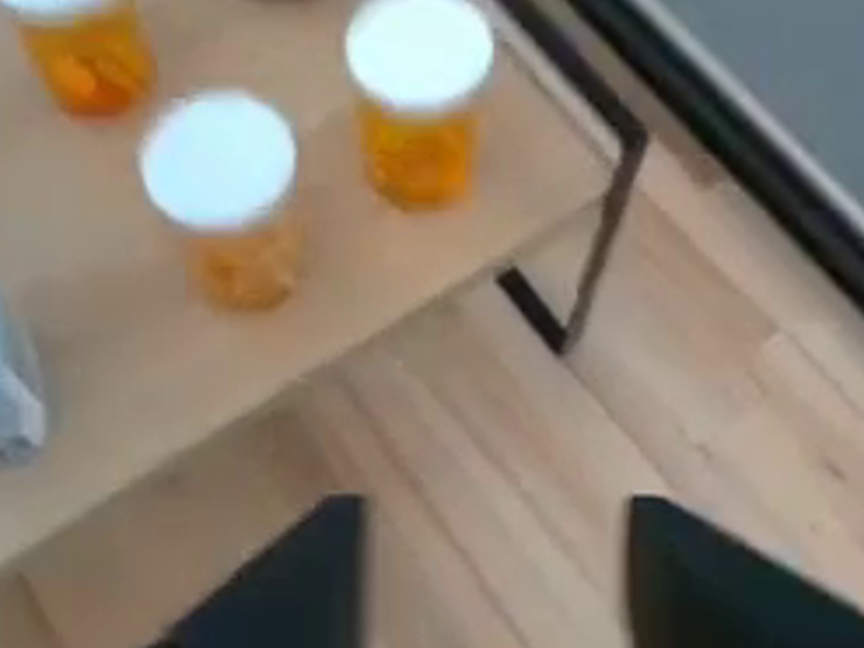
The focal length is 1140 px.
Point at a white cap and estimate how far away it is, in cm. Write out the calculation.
Pixel: (218, 148)
Opposite edges: (141, 162), (295, 162)
Span in the image = 295 − 141 = 154 px
Physical span ≈ 4.5 cm
Distance = focal length × physical span ÷ span in the image = 1140 × 4.5 ÷ 154 = 33.3 cm
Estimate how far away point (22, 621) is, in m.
0.486
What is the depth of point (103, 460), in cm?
36.3
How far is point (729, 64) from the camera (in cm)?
163.3
